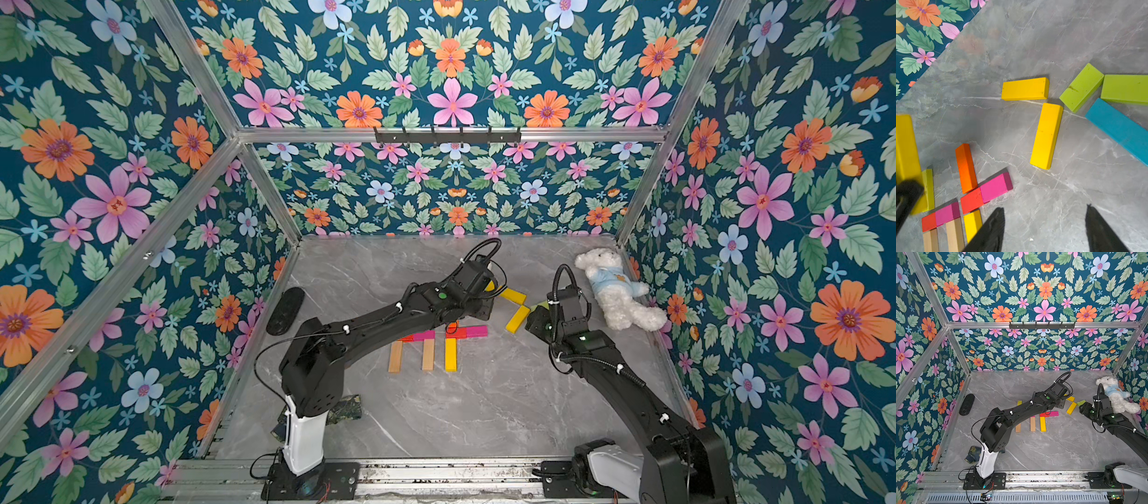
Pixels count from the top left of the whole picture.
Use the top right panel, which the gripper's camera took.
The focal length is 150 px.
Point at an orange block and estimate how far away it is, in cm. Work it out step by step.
Pixel: (965, 168)
Endpoints: (961, 144), (970, 190)
Span in the image = √((970 - 961)² + (190 - 144)²) = 47 px
Real span ≈ 9.0 cm
Distance from the camera = focal length × real span / span in the image = 150 × 9.0 / 47 = 28.7 cm
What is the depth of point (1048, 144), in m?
0.22
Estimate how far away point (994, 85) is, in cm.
31.2
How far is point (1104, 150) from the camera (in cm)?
19.6
